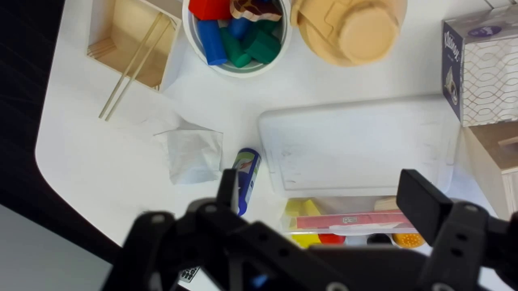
From the viewpoint of this photo, the plastic lid @ column 356, row 150 is fifty-four centimetres away.
The longest visible dimension of the plastic lid @ column 356, row 150 is thirty-two centimetres.
